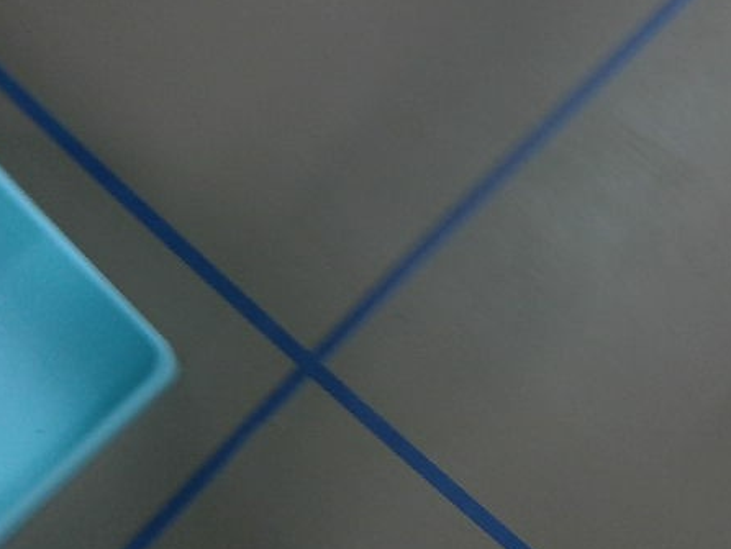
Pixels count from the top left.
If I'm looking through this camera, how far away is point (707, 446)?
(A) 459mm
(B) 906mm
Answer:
(A) 459mm
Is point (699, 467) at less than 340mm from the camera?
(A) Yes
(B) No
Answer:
(B) No
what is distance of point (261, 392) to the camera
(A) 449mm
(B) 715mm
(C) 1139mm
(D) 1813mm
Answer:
(A) 449mm
